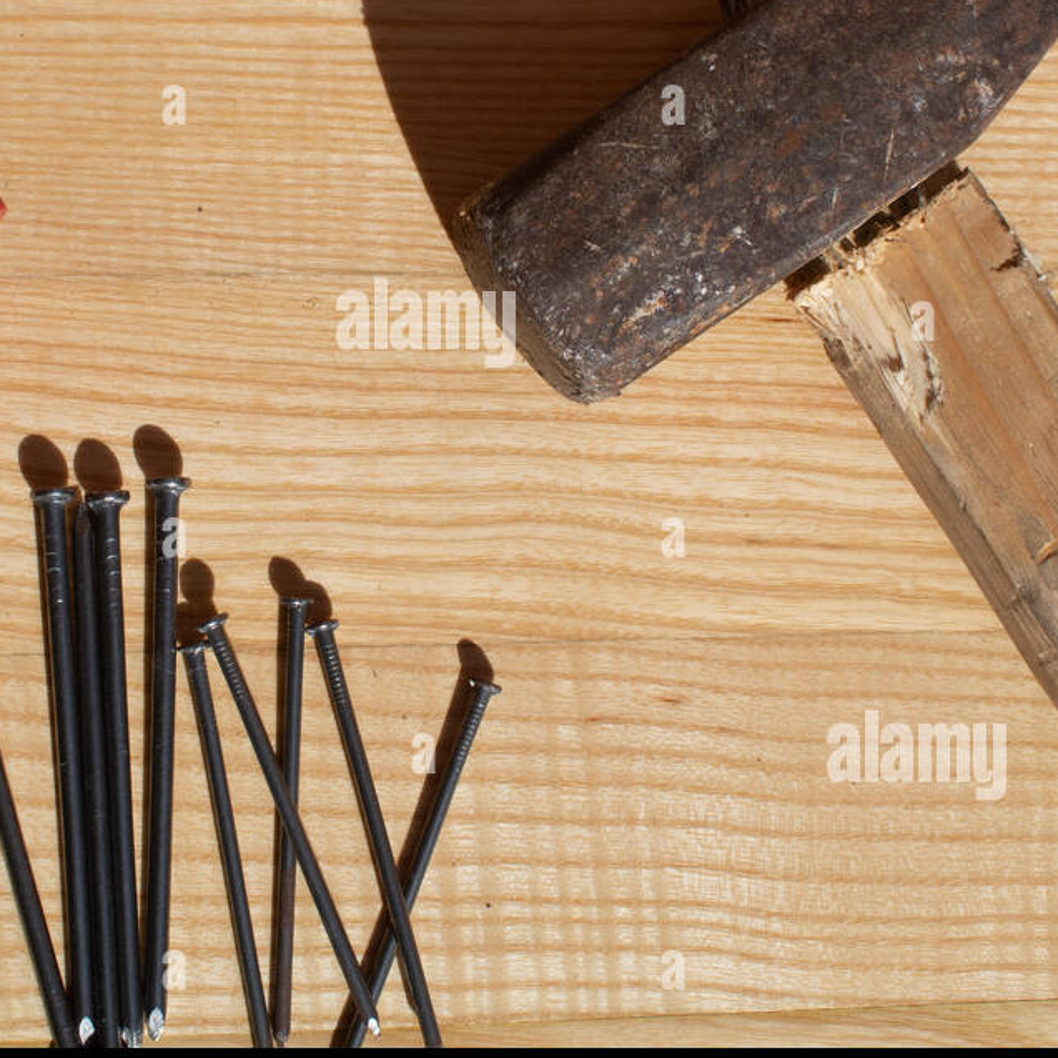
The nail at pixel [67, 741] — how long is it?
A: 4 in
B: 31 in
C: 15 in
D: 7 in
A
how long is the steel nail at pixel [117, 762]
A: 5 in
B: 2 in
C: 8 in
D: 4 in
D
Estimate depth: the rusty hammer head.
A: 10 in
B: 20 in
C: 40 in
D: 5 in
A
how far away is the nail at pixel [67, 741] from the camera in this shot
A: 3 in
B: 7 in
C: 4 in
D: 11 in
D
